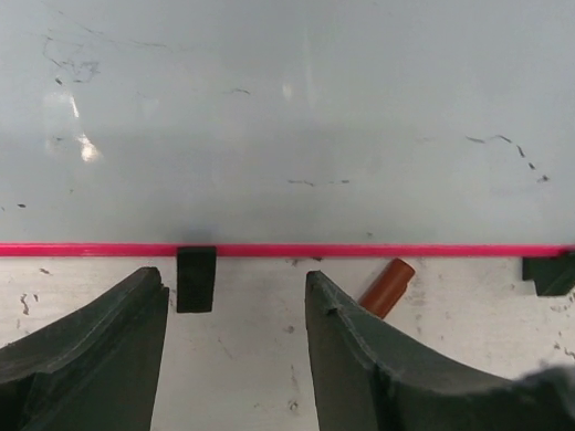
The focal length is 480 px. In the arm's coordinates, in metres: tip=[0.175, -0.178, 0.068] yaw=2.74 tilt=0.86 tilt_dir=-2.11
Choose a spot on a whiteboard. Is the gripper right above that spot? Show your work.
Whiteboard: at (340, 100)
Spot straight below the gripper: (217, 259)
Gap right in the picture ~ 0.026 m
Gap up in the picture ~ 0.051 m
Picture right, in the arm's axes = (cos(yaw), sin(yaw)) = (cos(2.74), sin(2.74)) = (-0.920, 0.391)
Picture up, in the arm's axes = (-sin(yaw), cos(yaw)) = (-0.391, -0.920)
Move = gap right * picture right + gap up * picture up = 0.026 * (-0.920, 0.391) + 0.051 * (-0.391, -0.920) = (-0.044, -0.037) m
New position = tip + move = (0.175, -0.178) + (-0.044, -0.037) = (0.131, -0.215) m
Distance to move = sqrt((-0.044)**2 + (-0.037)**2) = 0.057 m
Lined up (within 0.02 m)? 0.057 >= 0.02, so no
